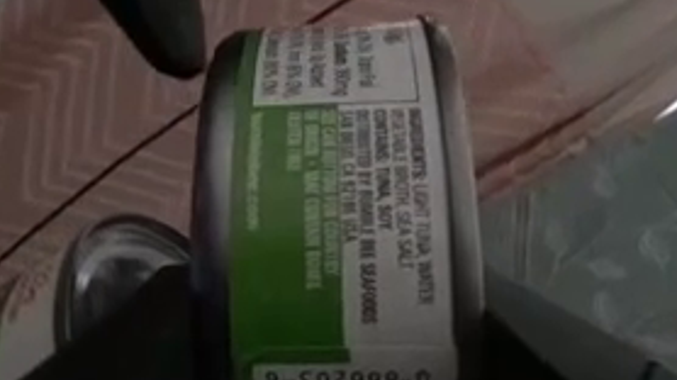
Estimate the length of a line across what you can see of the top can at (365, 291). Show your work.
Real span ≈ 3.4 cm
Endpoints: (193, 291), (480, 291)
Apparent span = 480 - 193 = 287 px
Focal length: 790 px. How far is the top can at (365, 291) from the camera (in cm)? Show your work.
Depth = focal length · real span / apparent span = 790 · 3.4 / 287 = 9.4 cm
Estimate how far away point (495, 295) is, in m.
0.092
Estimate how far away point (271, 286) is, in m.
0.094
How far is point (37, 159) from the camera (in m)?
1.614
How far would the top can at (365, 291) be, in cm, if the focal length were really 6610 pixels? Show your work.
Depth = focal length · real span / apparent span = 6610 · 3.4 / 287 = 78.3 cm
